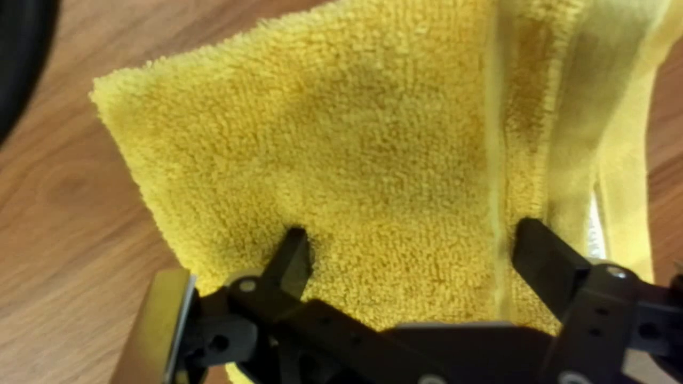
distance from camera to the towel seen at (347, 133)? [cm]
13.5 centimeters
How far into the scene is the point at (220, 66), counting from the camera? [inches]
4.8 inches
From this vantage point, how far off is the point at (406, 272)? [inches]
6.1 inches
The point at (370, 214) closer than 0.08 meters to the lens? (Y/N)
N
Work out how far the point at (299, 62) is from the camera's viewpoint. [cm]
12.3 centimeters
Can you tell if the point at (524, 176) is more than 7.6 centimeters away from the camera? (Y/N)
Y
